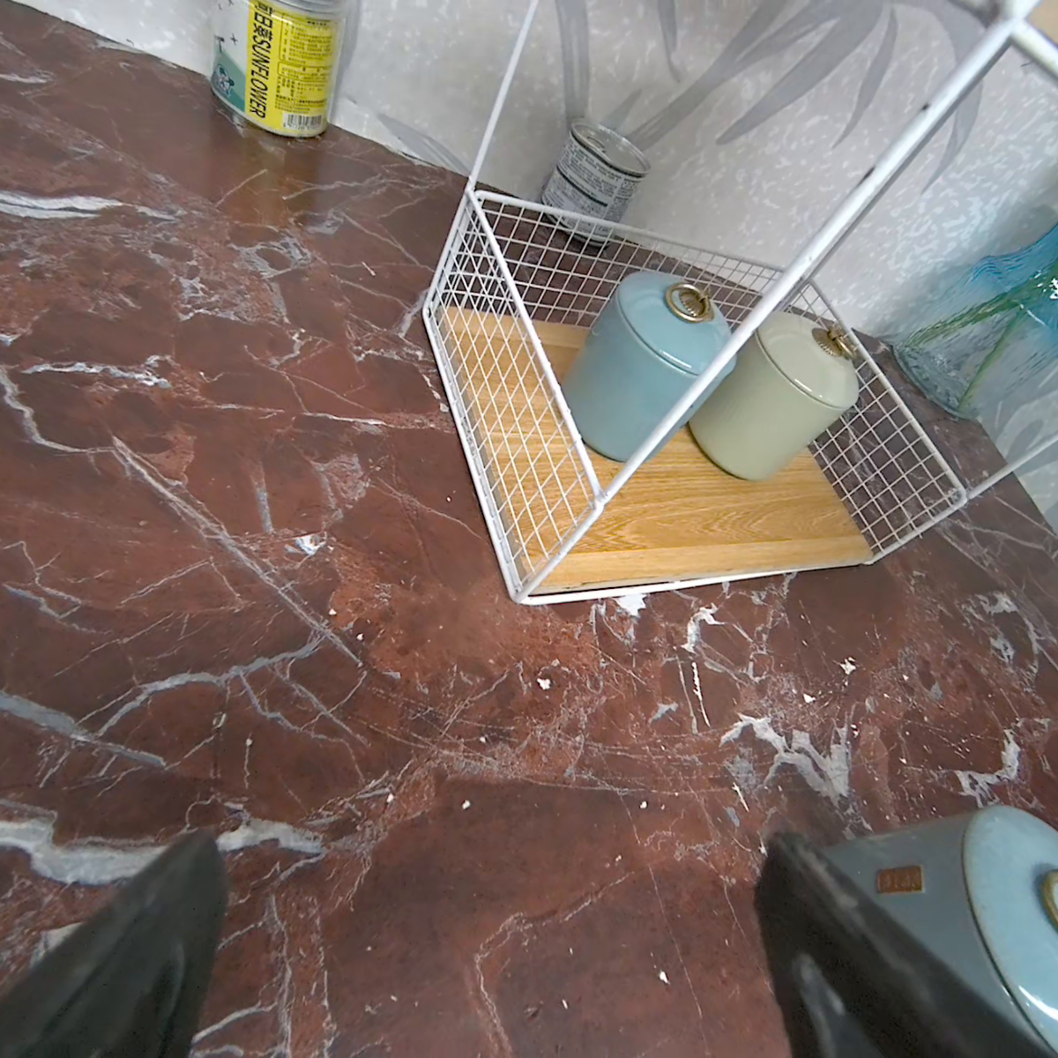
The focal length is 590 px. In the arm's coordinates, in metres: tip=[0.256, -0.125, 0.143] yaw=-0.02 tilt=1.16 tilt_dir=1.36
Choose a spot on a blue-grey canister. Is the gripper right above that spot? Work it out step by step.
Blue-grey canister: pixel (656, 339)
Where the gripper would land: (328, 937)
Offset right in the image ≈ 0.111 m
Offset up in the image ≈ 0.236 m
Image right, in the arm's axes = (cos(yaw), sin(yaw)) = (cos(-0.02), sin(-0.02)) = (1.000, -0.020)
Image up, in the arm's axes = (-sin(yaw), cos(yaw)) = (0.020, 1.000)
Move = offset right × image right + offset up × image up = 0.111 × (1.000, -0.020) + 0.236 × (0.020, 1.000) = (0.116, 0.234) m
Goal = tip + move = (0.256, -0.125) + (0.116, 0.234) = (0.372, 0.109) m
Distance to move = √(0.116² + 0.234²) = 0.261 m
Lined up (within 0.02 m)? 0.261 ≥ 0.02, so no
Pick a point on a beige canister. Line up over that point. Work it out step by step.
Beige canister: pixel (791, 387)
Where the gripper would land: (328, 937)
Offset right in the image ≈ 0.209 m
Offset up in the image ≈ 0.248 m
Image right, in the arm's axes = (cos(yaw), sin(yaw)) = (cos(-0.02), sin(-0.02)) = (1.000, -0.020)
Image up, in the arm's axes = (-sin(yaw), cos(yaw)) = (0.020, 1.000)
Move = offset right × image right + offset up × image up = 0.209 × (1.000, -0.020) + 0.248 × (0.020, 1.000) = (0.214, 0.244) m
Goal = tip + move = (0.256, -0.125) + (0.214, 0.244) = (0.470, 0.119) m
Distance to move = √(0.214² + 0.244²) = 0.325 m
Lined up before the move (within 0.02 m)? 0.325 ≥ 0.02, so no
